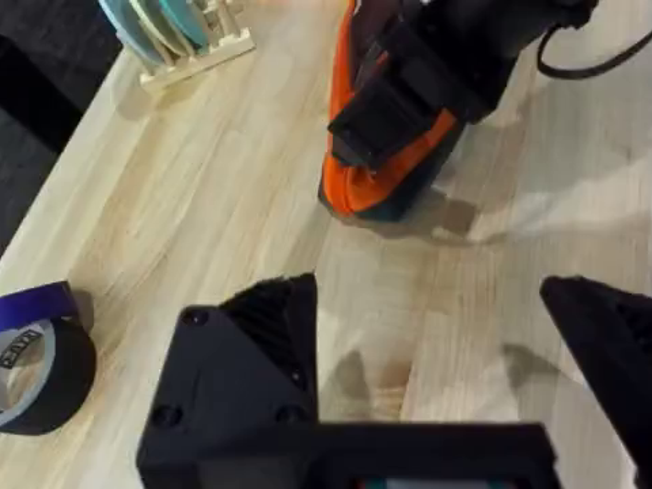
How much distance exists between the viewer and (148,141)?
19.66 inches

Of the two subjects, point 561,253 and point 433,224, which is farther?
point 433,224

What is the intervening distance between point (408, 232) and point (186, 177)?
8.60 inches

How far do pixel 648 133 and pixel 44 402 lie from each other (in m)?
0.49

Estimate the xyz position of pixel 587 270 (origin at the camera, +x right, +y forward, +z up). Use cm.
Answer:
(18.1, 34.6, -1.8)

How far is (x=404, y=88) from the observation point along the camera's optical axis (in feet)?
0.83

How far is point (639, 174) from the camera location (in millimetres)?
368

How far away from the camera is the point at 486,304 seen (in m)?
0.35

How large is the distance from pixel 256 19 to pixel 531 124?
31.6 cm

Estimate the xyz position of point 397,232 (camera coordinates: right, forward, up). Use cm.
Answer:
(5.6, 39.2, 0.9)

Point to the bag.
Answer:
(383,170)

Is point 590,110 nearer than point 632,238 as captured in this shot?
No

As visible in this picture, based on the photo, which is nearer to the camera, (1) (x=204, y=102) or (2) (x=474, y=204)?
(2) (x=474, y=204)

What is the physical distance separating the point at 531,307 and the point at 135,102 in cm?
44.0

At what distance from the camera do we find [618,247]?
348mm

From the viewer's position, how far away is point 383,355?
353mm

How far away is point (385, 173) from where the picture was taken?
35.6cm

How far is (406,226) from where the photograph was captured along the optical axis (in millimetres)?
392
